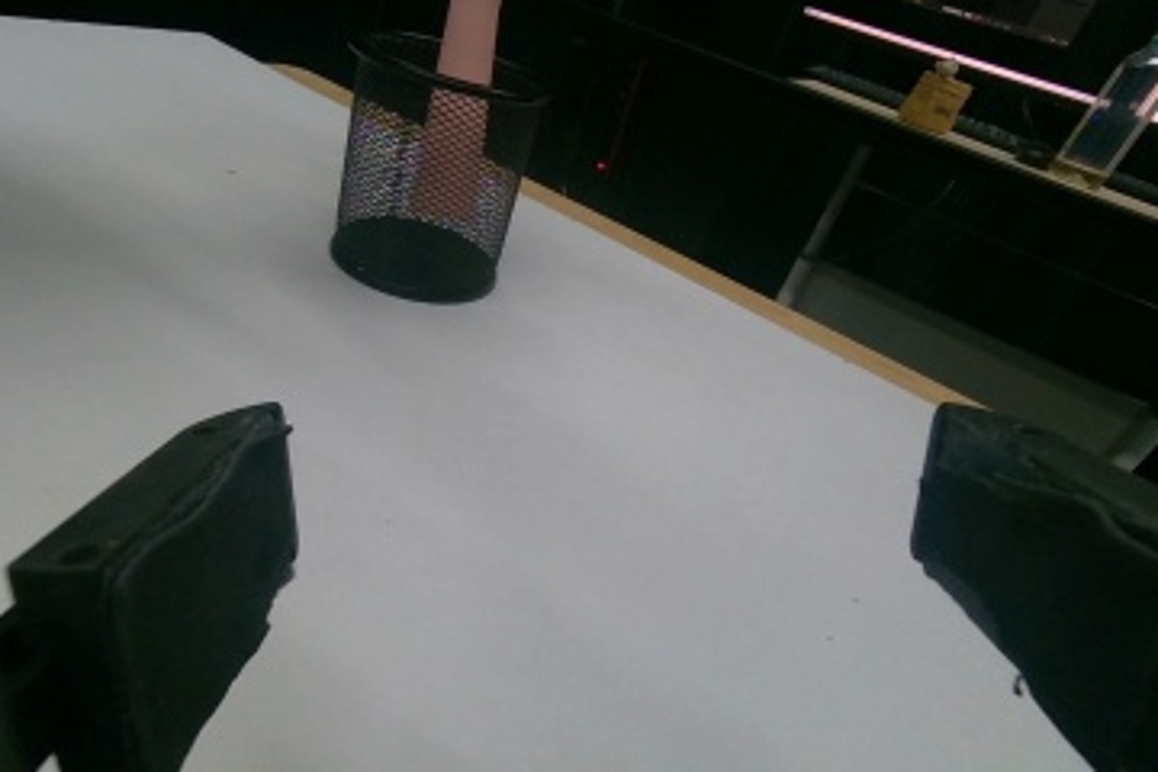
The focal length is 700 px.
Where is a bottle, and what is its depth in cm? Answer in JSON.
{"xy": [1140, 85], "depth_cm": 102.3}
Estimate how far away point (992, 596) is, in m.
0.08
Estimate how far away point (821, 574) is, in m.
0.24
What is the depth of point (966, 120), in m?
1.30
